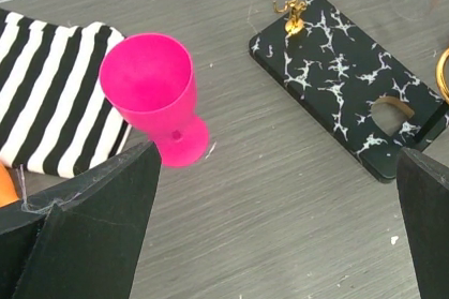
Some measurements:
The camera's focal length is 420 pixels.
- how far away is the pink cup at (146,72) from the camera in this shot
- 16.8 inches
- For the next grasp on the pink cup at (146,72), shift left or shift right?
- Left
